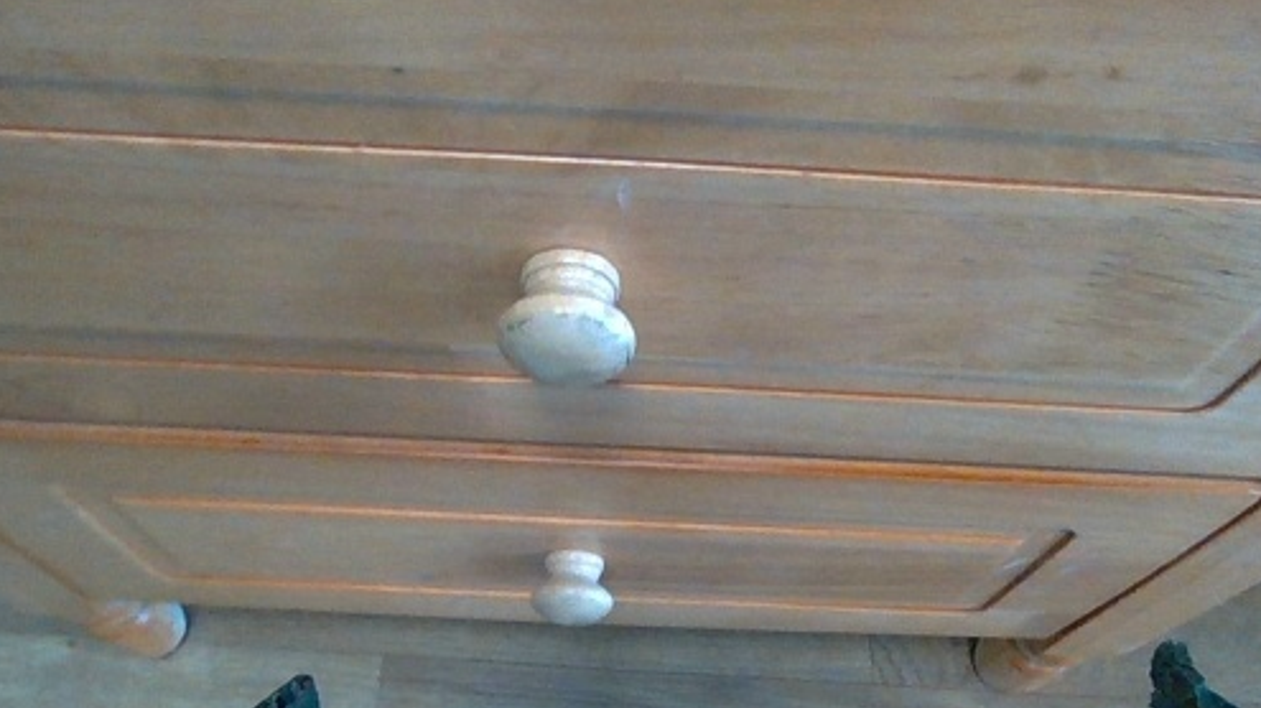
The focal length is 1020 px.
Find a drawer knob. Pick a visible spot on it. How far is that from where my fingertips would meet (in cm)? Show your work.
Where the fingertips would meet: pixel (718, 703), depth: about 10.0 cm
Drawer knob: pixel (566, 334), depth: about 17.3 cm
Forward = object depth - fingertip depth = 17.3 - 10.0 = 7.3 cm
Right of the fingertips: about -2.0 cm
Down from the fingertips: about -4.7 cm
Total distance = sqrt(forward^2 + right^2 + down^2) = sqrt(7.3^2 + (-2.0)^2 + (-4.7)^2) = 8.9 cm
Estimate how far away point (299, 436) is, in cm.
25.1
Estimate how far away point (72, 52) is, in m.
0.143
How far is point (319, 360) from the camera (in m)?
0.215
